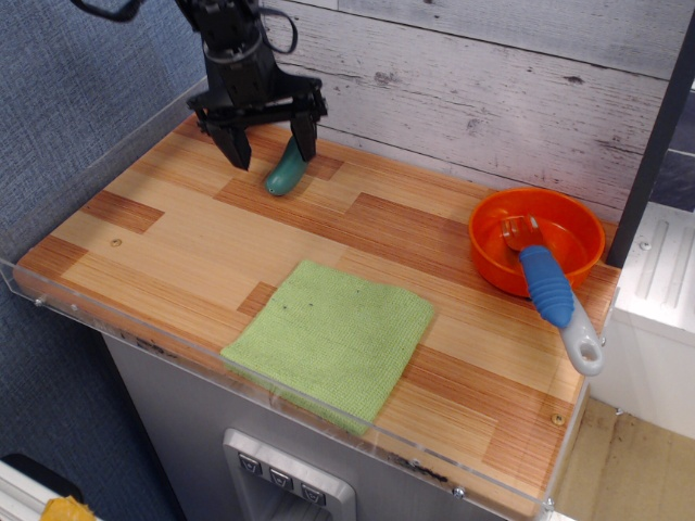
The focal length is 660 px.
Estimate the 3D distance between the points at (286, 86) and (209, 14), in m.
0.08
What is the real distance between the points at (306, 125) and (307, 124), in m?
0.001
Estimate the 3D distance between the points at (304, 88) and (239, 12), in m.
0.07
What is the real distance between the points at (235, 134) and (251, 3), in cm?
11.4
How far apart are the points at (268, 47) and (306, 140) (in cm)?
7.3
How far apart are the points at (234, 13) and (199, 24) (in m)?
0.02
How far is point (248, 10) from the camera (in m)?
0.42
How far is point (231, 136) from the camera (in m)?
0.50
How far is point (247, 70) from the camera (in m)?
0.45
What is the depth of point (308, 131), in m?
0.49
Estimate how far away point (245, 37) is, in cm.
43.3
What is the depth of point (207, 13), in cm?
41.6
